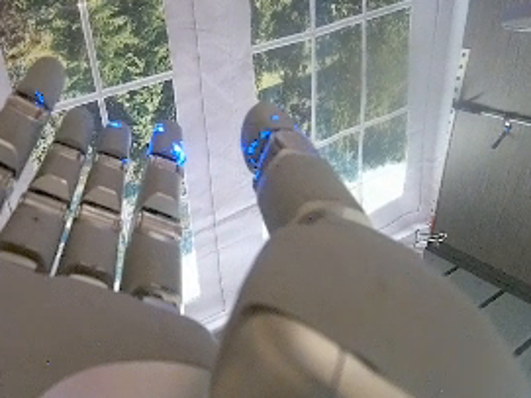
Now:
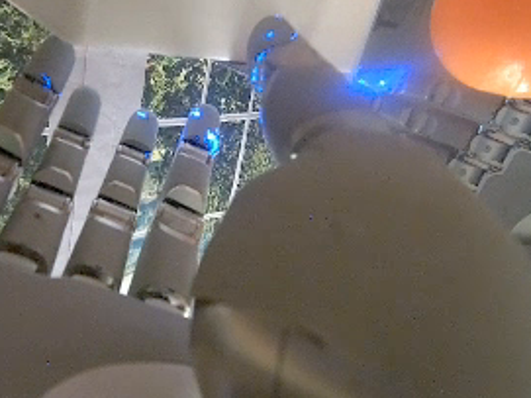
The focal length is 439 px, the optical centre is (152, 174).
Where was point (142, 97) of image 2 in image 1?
[250, 22]
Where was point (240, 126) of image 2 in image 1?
[357, 30]
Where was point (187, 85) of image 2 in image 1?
out of view
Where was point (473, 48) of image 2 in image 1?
out of view
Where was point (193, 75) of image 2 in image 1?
out of view
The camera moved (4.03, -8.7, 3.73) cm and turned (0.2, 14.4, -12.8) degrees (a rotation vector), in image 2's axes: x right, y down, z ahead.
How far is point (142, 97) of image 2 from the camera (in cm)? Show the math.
Match in image 1: (250, 22)
Lens distortion: small, but non-square pixels can throw off triangulation
Depth ≈ 66.5 cm
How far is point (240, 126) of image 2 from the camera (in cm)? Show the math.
Match in image 1: (357, 30)
Lens distortion: small, but non-square pixels can throw off triangulation
Depth ≈ 81.7 cm
